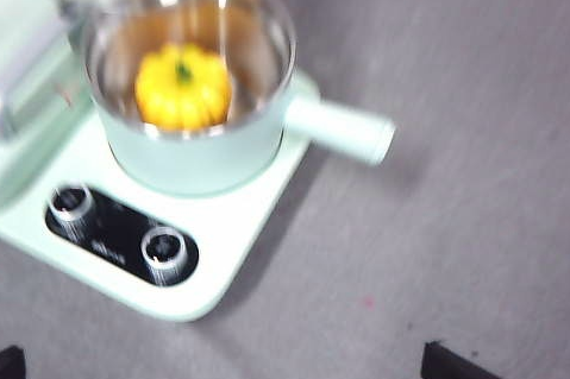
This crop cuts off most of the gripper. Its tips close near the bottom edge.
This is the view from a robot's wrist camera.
### Is the pumpkin at column 182, row 84 positioned less than 540 mm from the arm's fingertips?
A) Yes B) No
A) Yes

### Is the fingertip distance to the steamer at column 189, row 162 shorter than 400 mm?
A) No B) Yes
B) Yes

